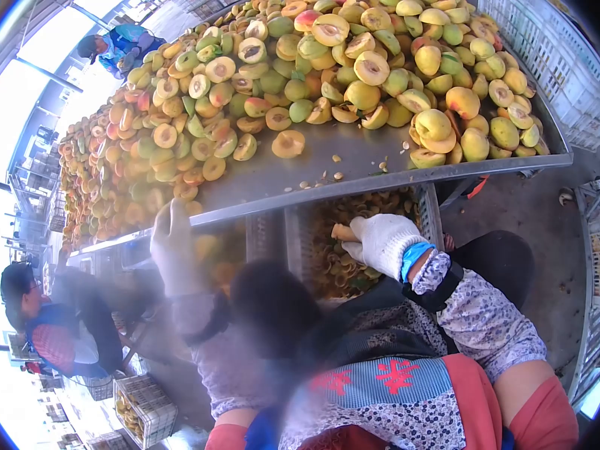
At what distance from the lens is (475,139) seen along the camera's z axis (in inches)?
10.19

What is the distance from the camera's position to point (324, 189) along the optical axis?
1.132 feet

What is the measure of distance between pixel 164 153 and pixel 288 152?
0.291m

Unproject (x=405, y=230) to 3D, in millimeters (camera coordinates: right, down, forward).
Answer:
(143, 7, 290)

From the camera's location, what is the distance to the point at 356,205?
633mm

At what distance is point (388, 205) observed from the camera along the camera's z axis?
60.0 centimetres

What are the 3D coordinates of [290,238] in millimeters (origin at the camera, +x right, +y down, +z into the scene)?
(-23, 31, 547)

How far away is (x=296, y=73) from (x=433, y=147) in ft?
0.933

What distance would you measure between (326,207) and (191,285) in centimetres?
44.5

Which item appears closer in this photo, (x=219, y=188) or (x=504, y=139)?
(x=504, y=139)

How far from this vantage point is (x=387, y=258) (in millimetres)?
282

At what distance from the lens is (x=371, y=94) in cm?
33.2

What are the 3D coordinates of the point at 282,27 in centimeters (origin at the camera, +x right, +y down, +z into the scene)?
(-3.5, -41.5, 35.1)

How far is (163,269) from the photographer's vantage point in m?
0.265

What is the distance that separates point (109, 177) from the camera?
0.522 metres

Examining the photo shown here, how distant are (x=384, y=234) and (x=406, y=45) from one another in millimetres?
387

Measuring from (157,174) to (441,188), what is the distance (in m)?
0.765

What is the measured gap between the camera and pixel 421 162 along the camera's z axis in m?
0.315

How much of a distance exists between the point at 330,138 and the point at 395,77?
180 mm
